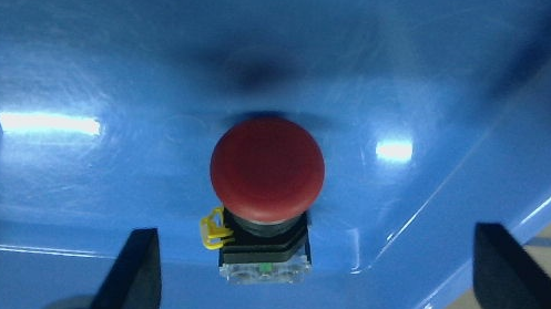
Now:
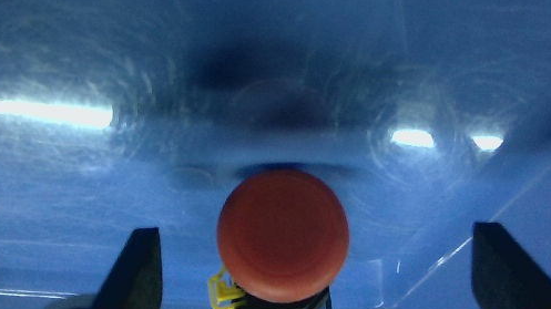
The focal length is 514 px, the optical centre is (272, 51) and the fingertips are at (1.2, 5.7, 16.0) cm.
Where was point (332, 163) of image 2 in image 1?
[310, 112]
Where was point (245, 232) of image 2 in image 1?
[235, 164]
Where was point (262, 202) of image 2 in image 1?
[248, 141]
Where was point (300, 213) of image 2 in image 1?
[282, 150]
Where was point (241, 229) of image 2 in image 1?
[231, 162]
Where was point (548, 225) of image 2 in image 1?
[500, 170]
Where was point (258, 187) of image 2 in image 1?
[246, 129]
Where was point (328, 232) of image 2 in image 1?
[306, 164]
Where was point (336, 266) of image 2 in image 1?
[313, 193]
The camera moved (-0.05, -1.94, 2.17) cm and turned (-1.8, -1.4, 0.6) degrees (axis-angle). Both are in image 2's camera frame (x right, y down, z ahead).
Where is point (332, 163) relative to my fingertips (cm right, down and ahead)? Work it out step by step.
Match in image 1: (310, 112)
Lens distortion: small
Without the rotation = (310, 112) rotated by (1.8, 1.4, -0.6) degrees = (323, 95)
Shift in y = 95 - 163 = -68 px
Pixels from centre = 95 - 51 = 44 px
Depth = (focal length * move down - pixels from centre * move ahead) / shift = (514 * (-1.94) - 44 * 2.17) / (-68) = (-997.16 - 95.48) / (-68) = -1092.64 / (-68) = 16.1 cm
Right of the camera = (x - centre x) * depth / focal length = (332 - 272) * 16.1 / 514 = 1.9 cm
Down from the camera = (y - centre y) * depth / focal length = (163 - 51) * 16.1 / 514 = 3.5 cm
Offset = (right, down, depth) - fingertips = (1.9, 3.5, 16.1) - (1.2, 5.7, 16.0) = (0.7, -2.2, 0.1) cm
Would the fingertips close on that exact spot? no
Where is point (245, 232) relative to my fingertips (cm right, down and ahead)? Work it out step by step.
Match in image 1: (235, 164)
Lens distortion: small
Without the rotation = (235, 164) rotated by (1.8, 1.4, -0.6) degrees = (249, 147)
Shift in y = 147 - 232 = -85 px
Pixels from centre = 147 - 51 = 96 px
Depth = (focal length * move down - pixels from centre * move ahead) / shift = (514 * (-1.94) - 96 * 2.17) / (-85) = (-997.16 - 208.32) / (-85) = -1205.48 / (-85) = 14.2 cm
Right of the camera = (x - centre x) * depth / focal length = (245 - 272) * 14.2 / 514 = -0.7 cm
Down from the camera = (y - centre y) * depth / focal length = (232 - 51) * 14.2 / 514 = 5.0 cm
Offset = (right, down, depth) - fingertips = (-0.7, 5.0, 14.2) - (1.2, 5.7, 16.0) = (-1.9, -0.7, -1.8) cm
Would the fingertips close on that exact spot? maybe
